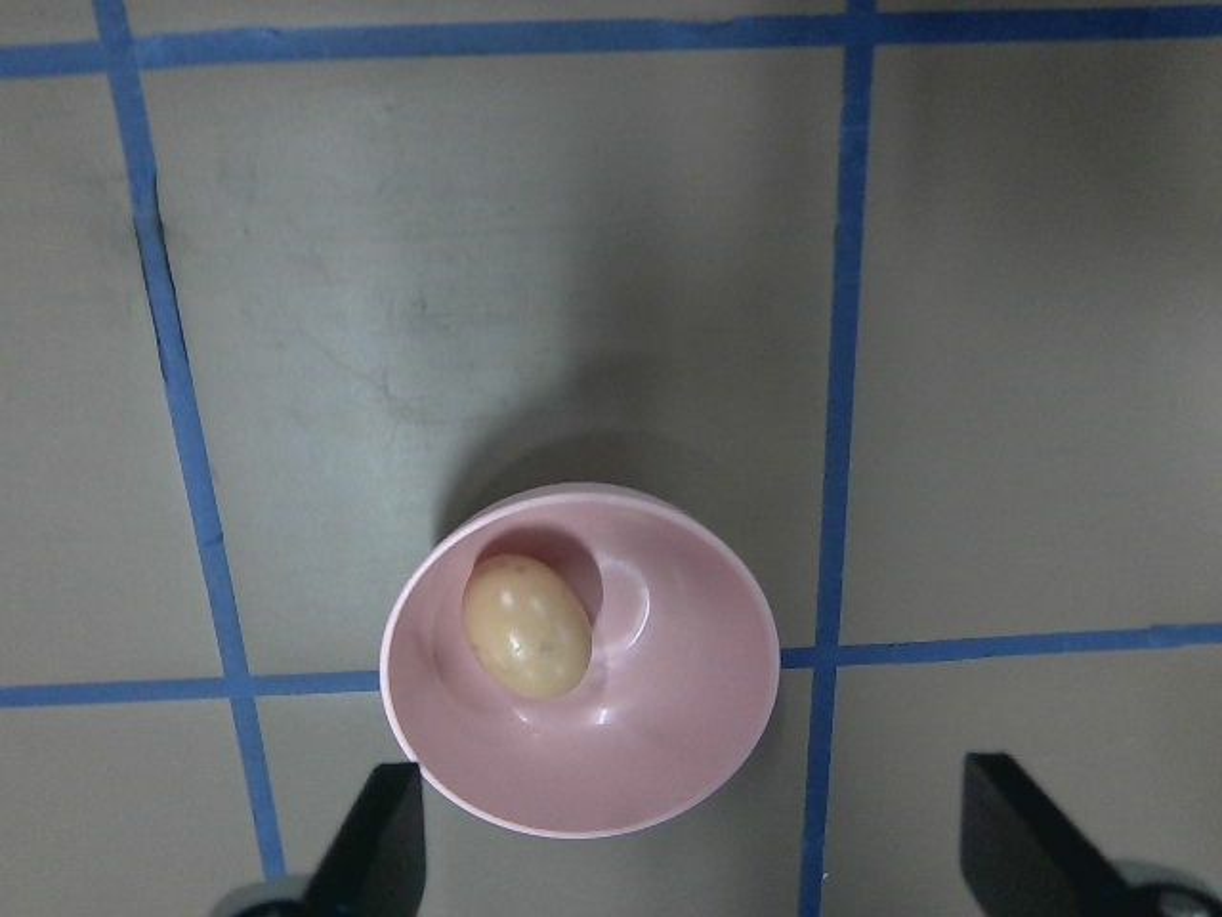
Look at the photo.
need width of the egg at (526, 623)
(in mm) Roughly 55 mm.
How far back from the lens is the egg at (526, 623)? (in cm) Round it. 32 cm, roughly.
